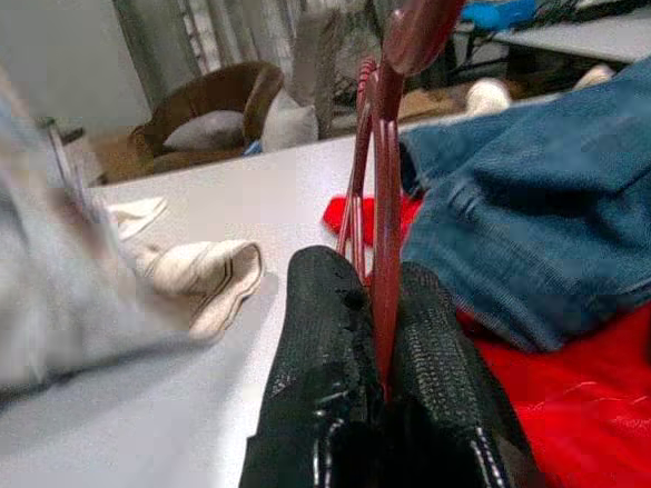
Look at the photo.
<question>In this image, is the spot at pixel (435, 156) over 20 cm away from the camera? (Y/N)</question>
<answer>Y</answer>
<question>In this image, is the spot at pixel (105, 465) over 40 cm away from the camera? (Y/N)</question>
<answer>N</answer>
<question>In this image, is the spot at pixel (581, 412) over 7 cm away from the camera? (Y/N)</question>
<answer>Y</answer>
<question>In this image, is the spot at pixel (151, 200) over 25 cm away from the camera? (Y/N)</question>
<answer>Y</answer>
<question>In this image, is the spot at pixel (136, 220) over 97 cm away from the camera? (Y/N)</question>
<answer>N</answer>
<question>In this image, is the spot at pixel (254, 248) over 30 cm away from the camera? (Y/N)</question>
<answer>Y</answer>
